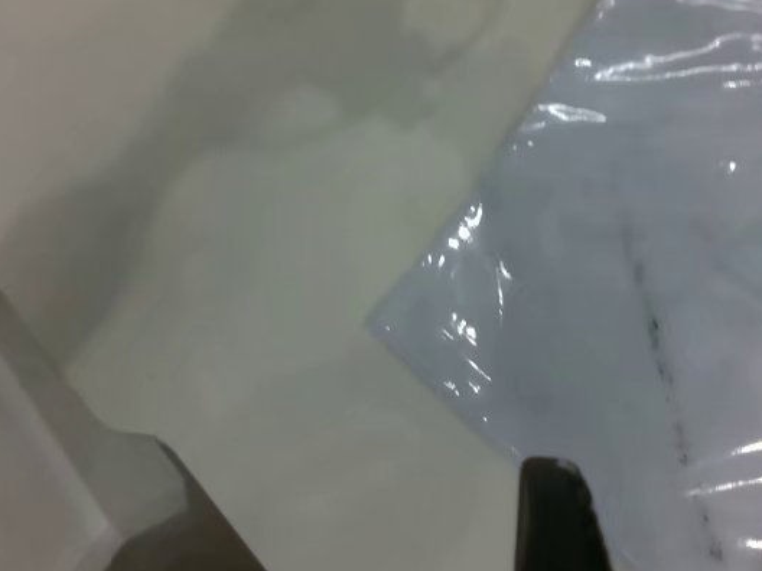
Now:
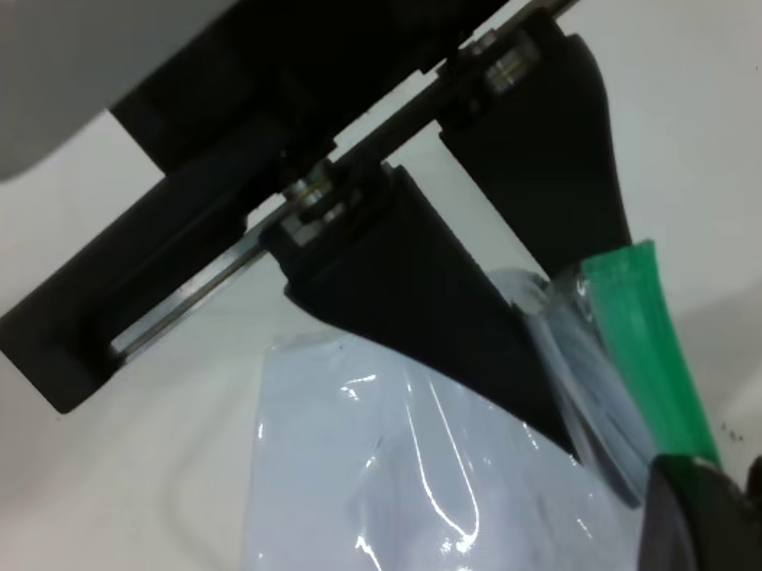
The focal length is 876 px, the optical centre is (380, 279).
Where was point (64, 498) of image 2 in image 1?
[260, 284]
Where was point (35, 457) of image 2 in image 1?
[223, 269]
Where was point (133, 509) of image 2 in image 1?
[318, 269]
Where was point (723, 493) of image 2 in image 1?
on the gripper
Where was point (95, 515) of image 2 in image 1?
[291, 284]
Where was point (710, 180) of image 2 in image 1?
out of view
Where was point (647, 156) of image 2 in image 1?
out of view
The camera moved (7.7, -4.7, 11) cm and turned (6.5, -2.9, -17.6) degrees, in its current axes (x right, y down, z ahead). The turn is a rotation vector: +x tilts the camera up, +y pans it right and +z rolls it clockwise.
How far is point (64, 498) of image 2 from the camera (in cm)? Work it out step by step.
Same point in image 1: (260, 284)
Lens distortion: small
Without the rotation = (260, 284) rotated by (-6.5, 2.9, 17.6) degrees = (293, 352)
Disparity in x = 293 - 64 = 229 px
Pixels from centre = 293 - 380 = -87 px
Depth = (focal length × move right - pixels from centre × move ahead) / disparity = (876 × 7.7 - (-87) × 11) / 229 = (6745.2 - (-957)) / 229 = 7702.2 / 229 = 33.6 cm
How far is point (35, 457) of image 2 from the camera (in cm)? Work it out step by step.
Same point in image 1: (223, 269)
Lens distortion: small
Without the rotation = (223, 269) rotated by (-6.5, 2.9, 17.6) degrees = (263, 327)
Disparity in x = 263 - 35 = 228 px
Pixels from centre = 263 - 380 = -117 px
Depth = (focal length × move right - pixels from centre × move ahead) / disparity = (876 × 7.7 - (-117) × 11) / 228 = (6745.2 - (-1287)) / 228 = 8032.2 / 228 = 35.2 cm
